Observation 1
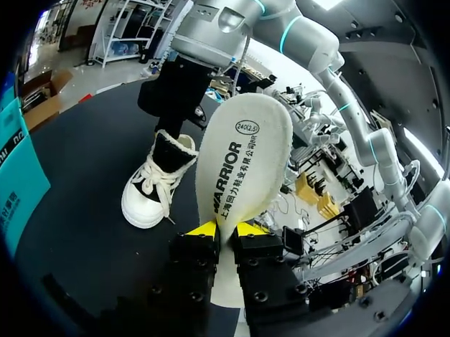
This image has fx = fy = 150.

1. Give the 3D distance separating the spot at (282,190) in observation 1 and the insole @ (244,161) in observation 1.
84.3 inches
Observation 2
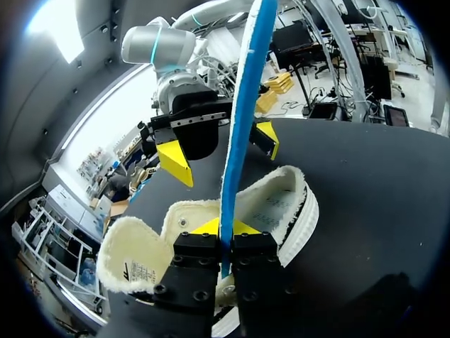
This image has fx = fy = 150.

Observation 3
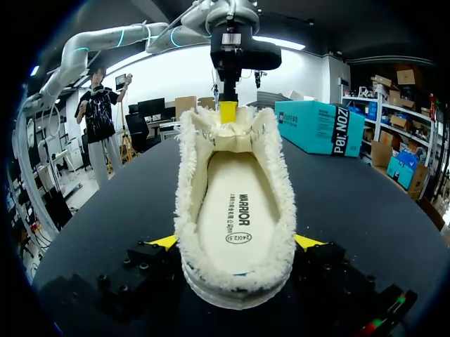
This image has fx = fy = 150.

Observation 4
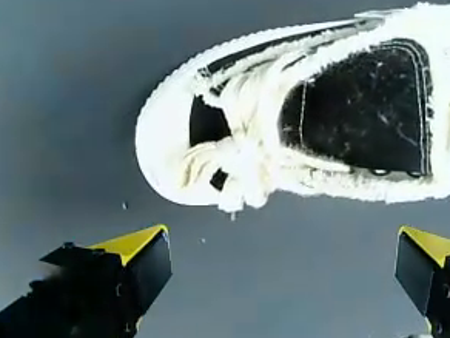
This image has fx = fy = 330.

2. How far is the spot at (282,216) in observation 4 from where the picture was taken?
9.7 inches
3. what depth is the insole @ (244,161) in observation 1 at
3.9 inches
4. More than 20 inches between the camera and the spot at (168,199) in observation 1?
no
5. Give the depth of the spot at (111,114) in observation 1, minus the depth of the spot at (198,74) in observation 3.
-77.3 inches
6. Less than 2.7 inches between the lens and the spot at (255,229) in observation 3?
no
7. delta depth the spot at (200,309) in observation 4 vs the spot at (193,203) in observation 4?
3.2 inches
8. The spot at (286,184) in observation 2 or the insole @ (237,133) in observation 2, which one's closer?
the insole @ (237,133) in observation 2
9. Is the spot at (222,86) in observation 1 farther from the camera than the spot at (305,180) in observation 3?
yes
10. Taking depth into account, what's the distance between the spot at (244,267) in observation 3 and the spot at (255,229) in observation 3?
1.3 inches
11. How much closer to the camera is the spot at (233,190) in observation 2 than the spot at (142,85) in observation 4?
6.1 inches
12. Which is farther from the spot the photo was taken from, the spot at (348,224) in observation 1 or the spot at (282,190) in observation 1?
the spot at (348,224) in observation 1
